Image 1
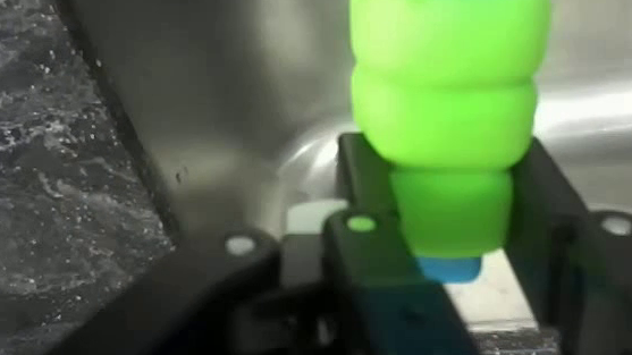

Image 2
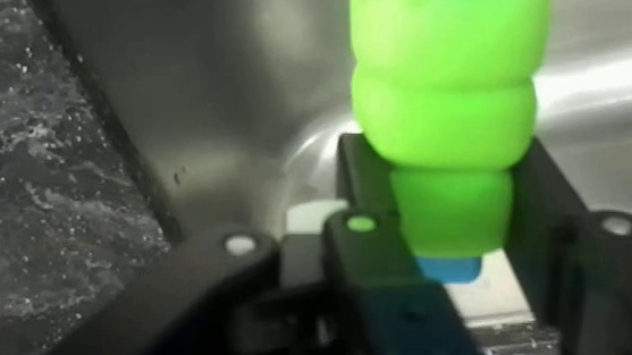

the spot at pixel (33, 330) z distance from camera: 353 millimetres
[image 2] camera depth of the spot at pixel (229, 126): 393 millimetres
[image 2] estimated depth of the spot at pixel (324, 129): 428 millimetres
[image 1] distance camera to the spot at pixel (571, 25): 394 millimetres
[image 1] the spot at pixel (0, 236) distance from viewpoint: 351 millimetres
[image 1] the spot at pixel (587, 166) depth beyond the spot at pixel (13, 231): 62 millimetres
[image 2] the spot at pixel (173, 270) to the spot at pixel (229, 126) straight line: 281 millimetres
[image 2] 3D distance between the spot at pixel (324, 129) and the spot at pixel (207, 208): 100 millimetres
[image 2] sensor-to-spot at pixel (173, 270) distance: 115 millimetres
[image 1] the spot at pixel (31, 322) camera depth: 383 millimetres
